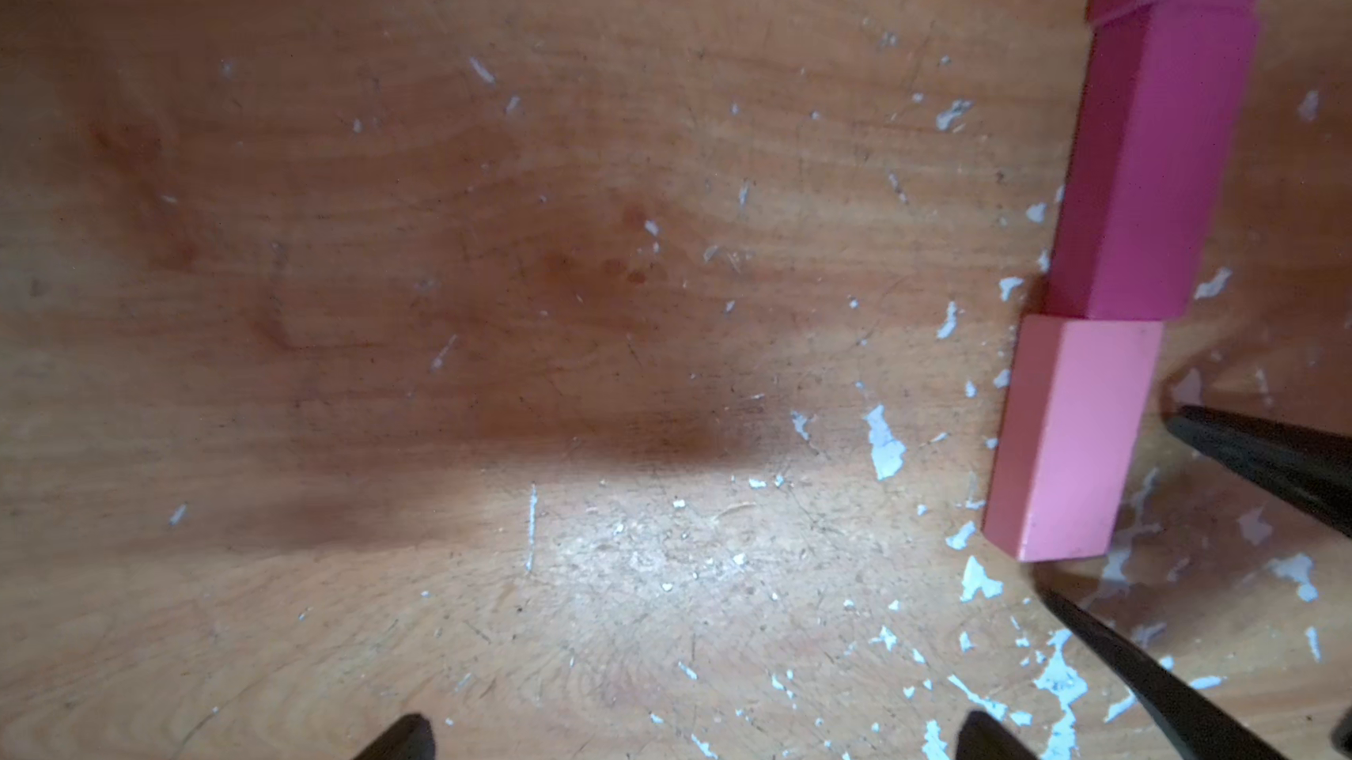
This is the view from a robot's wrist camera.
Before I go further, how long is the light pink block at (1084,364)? 6.0cm.
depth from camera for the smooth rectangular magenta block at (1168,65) 11.1cm.
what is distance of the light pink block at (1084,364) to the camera 12.9cm.
